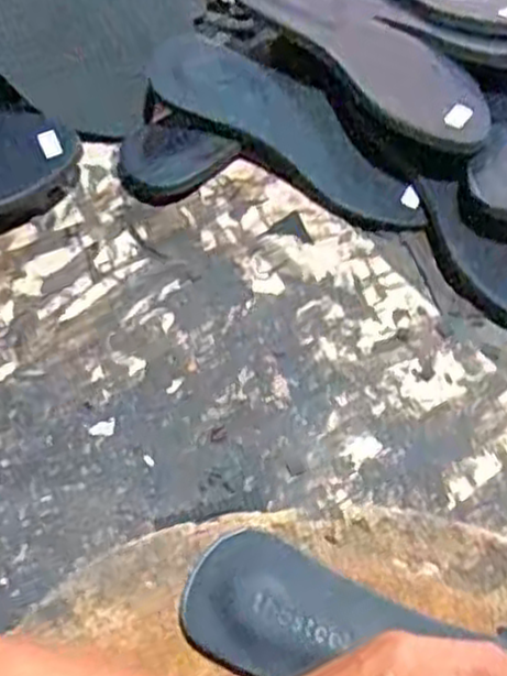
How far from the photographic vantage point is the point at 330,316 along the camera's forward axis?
1.959 feet

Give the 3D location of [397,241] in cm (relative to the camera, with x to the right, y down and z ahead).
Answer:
(10.8, -7.1, 63.4)

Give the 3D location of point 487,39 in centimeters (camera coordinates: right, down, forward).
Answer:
(17.5, -22.0, 64.3)

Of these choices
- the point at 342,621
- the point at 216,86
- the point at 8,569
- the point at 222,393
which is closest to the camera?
the point at 342,621

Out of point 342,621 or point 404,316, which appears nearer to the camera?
point 342,621

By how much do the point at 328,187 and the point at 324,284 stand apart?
0.291ft

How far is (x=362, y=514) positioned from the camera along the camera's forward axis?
1.448ft

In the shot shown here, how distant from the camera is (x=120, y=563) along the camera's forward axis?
436mm

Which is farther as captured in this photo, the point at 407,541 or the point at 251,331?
the point at 251,331

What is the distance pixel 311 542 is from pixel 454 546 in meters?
0.075

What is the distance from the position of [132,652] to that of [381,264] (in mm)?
333

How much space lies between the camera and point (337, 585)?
41.1cm

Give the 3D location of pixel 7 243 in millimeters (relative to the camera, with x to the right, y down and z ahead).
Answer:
(-185, -69, 652)

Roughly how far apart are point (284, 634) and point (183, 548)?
0.070 m

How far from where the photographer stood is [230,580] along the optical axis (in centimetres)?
41.9

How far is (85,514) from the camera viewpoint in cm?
53.4

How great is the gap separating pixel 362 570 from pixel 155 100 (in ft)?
1.366

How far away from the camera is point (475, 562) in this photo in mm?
424

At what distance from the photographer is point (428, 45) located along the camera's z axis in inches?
25.32

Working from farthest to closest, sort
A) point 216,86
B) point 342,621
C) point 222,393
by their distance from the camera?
point 216,86 > point 222,393 > point 342,621

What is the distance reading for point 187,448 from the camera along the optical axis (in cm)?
55.5

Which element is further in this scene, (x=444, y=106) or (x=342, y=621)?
(x=444, y=106)

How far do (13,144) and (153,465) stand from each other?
0.272 m
